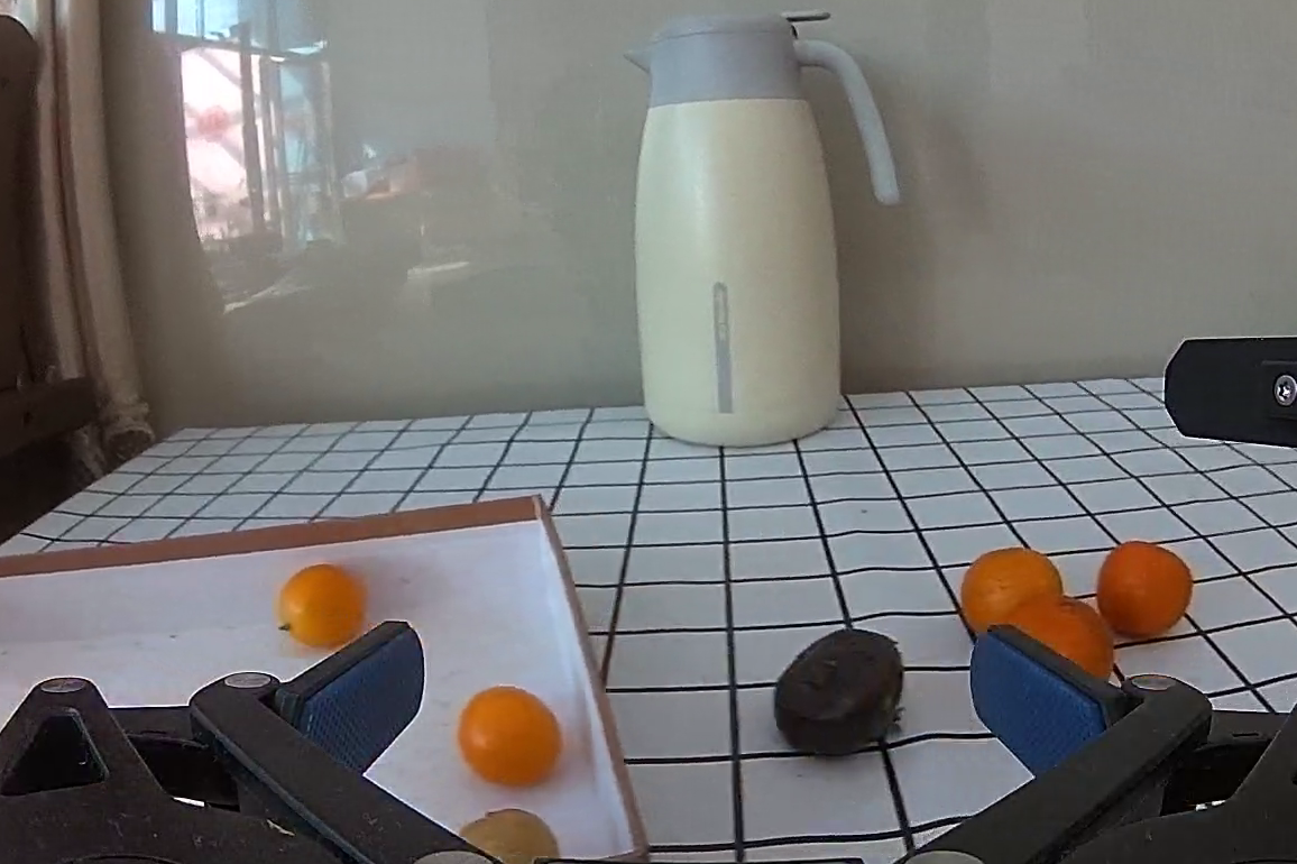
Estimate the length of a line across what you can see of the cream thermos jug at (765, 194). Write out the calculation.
Real size ≈ 26.4 cm
Edges: (759, 15), (774, 441)
Apparent size = √((774 − 759)² + (441 − 15)²) = 426 px
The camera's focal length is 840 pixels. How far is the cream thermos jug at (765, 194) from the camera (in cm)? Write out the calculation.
Depth = focal length × real size ÷ apparent size = 840 × 26.4 ÷ 426 = 52.1 cm
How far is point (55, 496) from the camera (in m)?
0.568
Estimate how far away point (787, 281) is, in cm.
50.5
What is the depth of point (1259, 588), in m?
0.309
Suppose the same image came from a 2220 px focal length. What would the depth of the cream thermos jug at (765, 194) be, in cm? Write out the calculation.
Depth = focal length × real size ÷ apparent size = 2220 × 26.4 ÷ 426 = 137.6 cm
